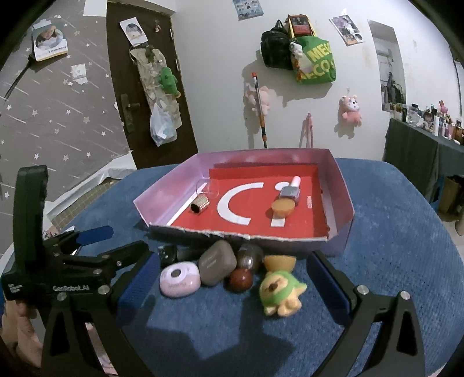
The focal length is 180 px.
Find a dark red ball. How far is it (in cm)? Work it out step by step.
Position in the image: (240, 279)
Edge pixels: (228, 279), (253, 282)
Apparent span = sqrt((253 - 228)^2 + (282 - 279)^2) = 25 px
True span: about 2.7 cm
Depth = focal length * true span / apparent span = 180 * 2.7 / 25 = 19.4 cm
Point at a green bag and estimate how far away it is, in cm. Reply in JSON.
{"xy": [315, 62], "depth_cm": 84.5}
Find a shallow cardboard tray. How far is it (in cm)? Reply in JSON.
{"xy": [343, 200], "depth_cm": 20.1}
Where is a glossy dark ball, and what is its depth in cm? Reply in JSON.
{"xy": [248, 258], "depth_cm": 19.7}
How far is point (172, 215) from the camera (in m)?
0.342
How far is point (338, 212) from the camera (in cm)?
22.6
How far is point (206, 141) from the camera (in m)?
1.655
